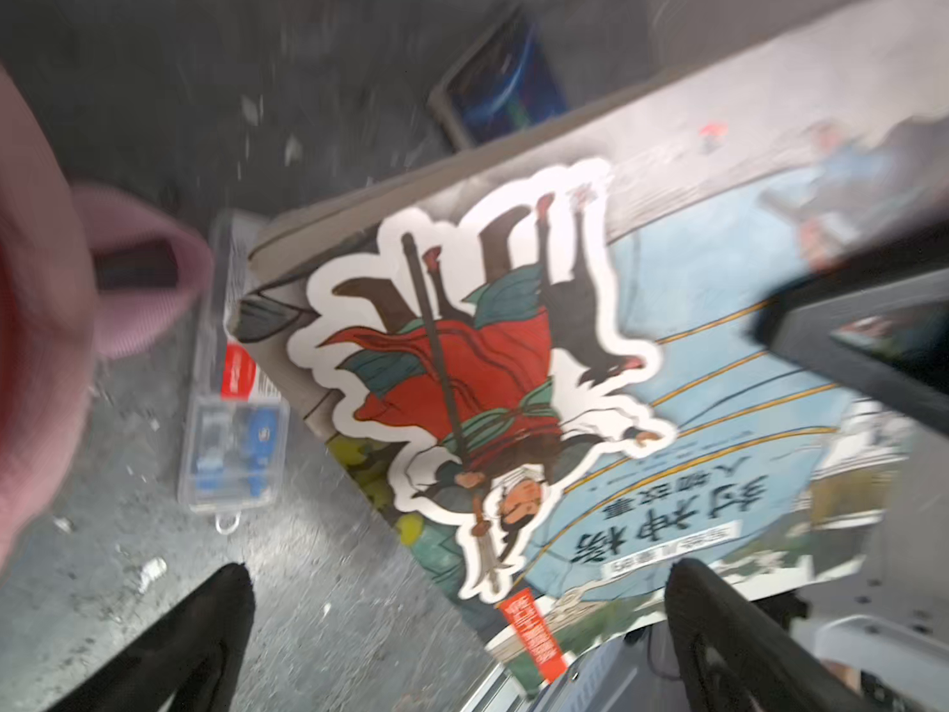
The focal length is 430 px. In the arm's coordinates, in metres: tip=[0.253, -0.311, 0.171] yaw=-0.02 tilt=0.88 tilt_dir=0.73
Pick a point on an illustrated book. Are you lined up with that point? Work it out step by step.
Illustrated book: at (678, 380)
Where the gripper would land if lowered vertically: (244, 482)
Offset right in the picture ≈ 0.056 m
Offset up in the picture ≈ 0.043 m
Picture right, in the arm's axes = (cos(yaw), sin(yaw)) = (cos(-0.02), sin(-0.02)) = (1.000, -0.020)
Picture up, in the arm's axes = (-sin(yaw), cos(yaw)) = (0.020, 1.000)
Move = offset right × picture right + offset up × picture up = 0.056 × (1.000, -0.020) + 0.043 × (0.020, 1.000) = (0.057, 0.042) m
Goal = tip + move = (0.253, -0.311) + (0.057, 0.042) = (0.310, -0.269) m
Length of the move = √(0.057² + 0.042²) = 0.071 m
Lined up (within 0.02 m)? 0.071 ≥ 0.02, so no
